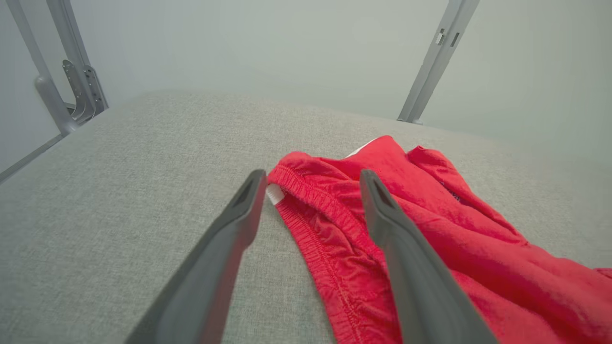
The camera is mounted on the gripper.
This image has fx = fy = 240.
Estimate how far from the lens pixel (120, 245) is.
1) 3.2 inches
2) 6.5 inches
2
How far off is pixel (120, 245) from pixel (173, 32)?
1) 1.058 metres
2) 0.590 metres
2
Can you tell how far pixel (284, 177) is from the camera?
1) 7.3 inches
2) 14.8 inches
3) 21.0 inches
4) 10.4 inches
1
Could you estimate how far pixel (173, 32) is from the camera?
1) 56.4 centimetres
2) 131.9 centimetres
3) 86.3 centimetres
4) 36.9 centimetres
1
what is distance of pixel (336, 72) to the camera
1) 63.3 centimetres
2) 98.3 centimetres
1
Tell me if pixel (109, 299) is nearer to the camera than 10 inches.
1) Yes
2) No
1
